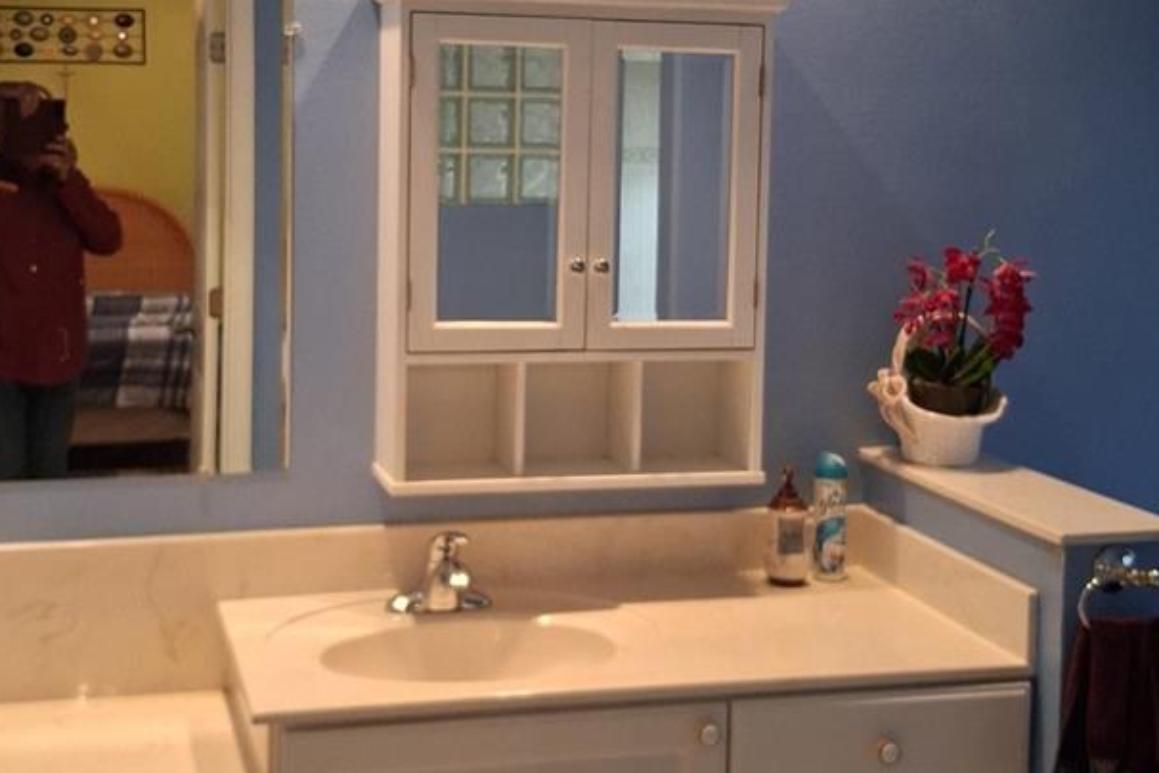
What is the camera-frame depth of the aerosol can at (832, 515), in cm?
295.4
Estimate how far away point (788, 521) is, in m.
2.88
